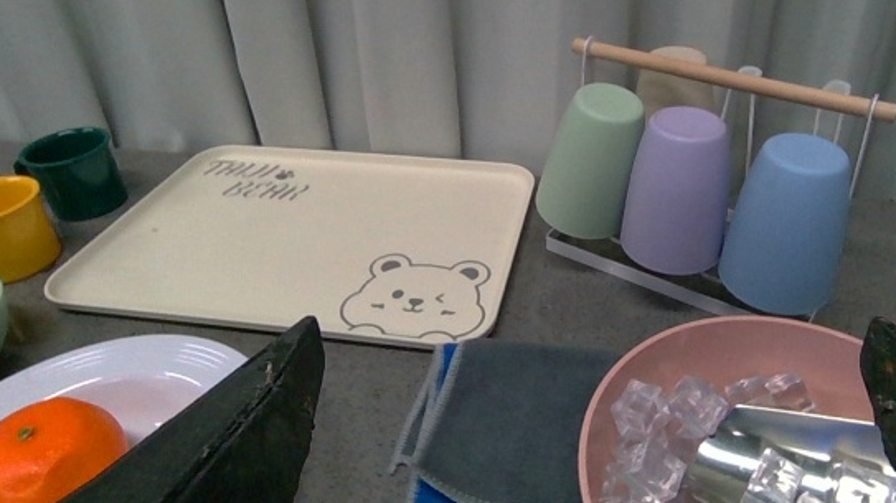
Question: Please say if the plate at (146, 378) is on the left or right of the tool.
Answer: Looks like left.

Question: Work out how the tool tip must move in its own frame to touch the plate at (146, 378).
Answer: The gripper should go 26.5cm to the left, 26.3cm down and 24.0cm forward.

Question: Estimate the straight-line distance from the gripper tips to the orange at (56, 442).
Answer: Around 38.3cm to the orange at (56, 442).

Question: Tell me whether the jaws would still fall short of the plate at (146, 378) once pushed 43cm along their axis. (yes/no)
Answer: No

